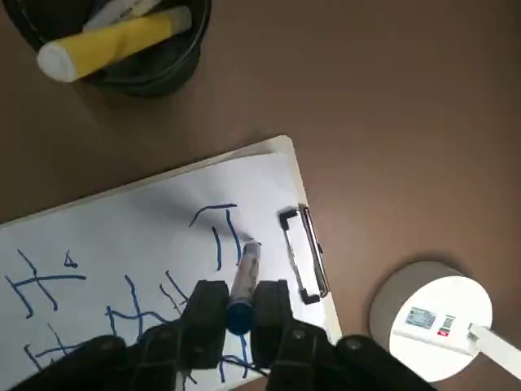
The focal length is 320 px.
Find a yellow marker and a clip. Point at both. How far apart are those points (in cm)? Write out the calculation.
Yellow marker: at (115, 41), depth ≈ 15.2 cm
Clip: at (298, 254), depth ≈ 29.0 cm
Offset in the image plane ≈ 16.5 cm
Depth offset = 29.0 − 15.2 = 13.8 cm
Distance = √(offset in the image plane² + depth offset²) = √(16.5² + 13.8²) = 21.5 cm
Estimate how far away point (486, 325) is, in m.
0.318
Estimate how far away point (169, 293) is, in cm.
27.4
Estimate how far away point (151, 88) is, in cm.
21.1
